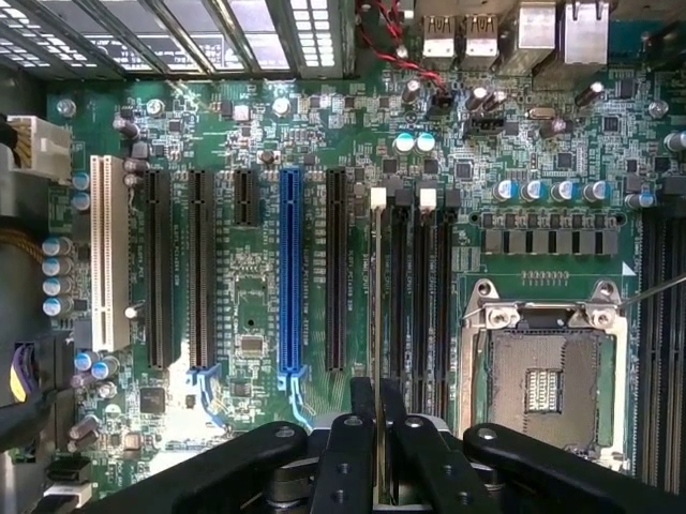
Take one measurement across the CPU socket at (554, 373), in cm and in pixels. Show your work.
Real size ≈ 7.7 cm
Edges: (459, 371), (626, 375)
Size in pixels = sqrt((626 - 459)^2 + (375 - 371)^2) = 167 px
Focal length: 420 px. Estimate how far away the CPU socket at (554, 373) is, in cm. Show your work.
Distance from the camera = focal length * real size / size in pixels = 420 * 7.7 / 167 = 19.4 cm
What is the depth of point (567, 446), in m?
0.193
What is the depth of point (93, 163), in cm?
18.0
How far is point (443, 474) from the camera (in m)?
0.082
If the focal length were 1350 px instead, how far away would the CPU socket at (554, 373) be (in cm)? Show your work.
Distance from the camera = focal length * real size / size in pixels = 1350 * 7.7 / 167 = 62.2 cm
